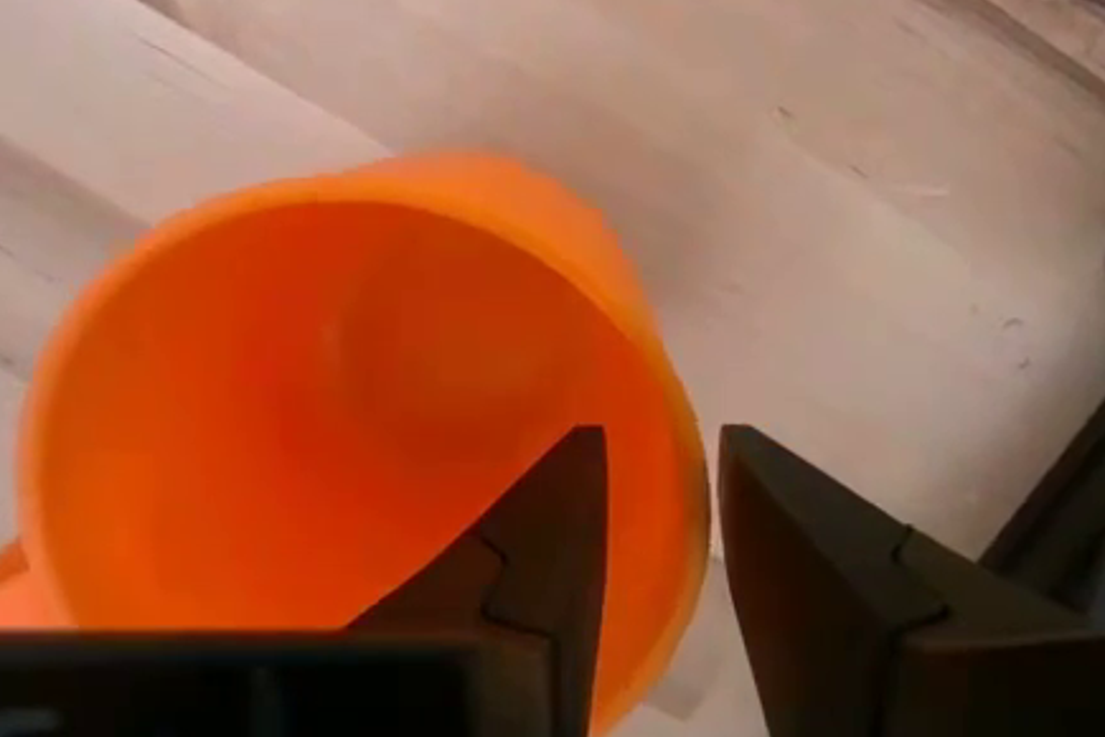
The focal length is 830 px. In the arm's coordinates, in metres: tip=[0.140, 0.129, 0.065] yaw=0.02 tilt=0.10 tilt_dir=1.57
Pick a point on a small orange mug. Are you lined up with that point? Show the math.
Small orange mug: at (339, 400)
Where the gripper would land: (674, 457)
Gap right in the picture: about -0.065 m
Gap up in the picture: about -0.016 m, after correcting for the viewing angle (in raw pixels, the point is above the landing spot)
Picture right, in the arm's axes = (cos(yaw), sin(yaw)) = (cos(0.02), sin(0.02)) = (1.000, 0.020)
Picture up, in the arm's axes = (-sin(yaw), cos(yaw)) = (-0.020, 1.000)
Move = gap right * picture right + gap up * picture up = -0.065 * (1.000, 0.020) + (-0.016) * (-0.020, 1.000) = (-0.065, -0.017) m
Goal = tip + move = (0.140, 0.129) + (-0.065, -0.017) = (0.075, 0.112) m
Distance to move = sqrt((-0.065)^2 + (-0.017)^2) = 0.067 m
Lined up (within 0.02 m)? 0.067 >= 0.02, so no
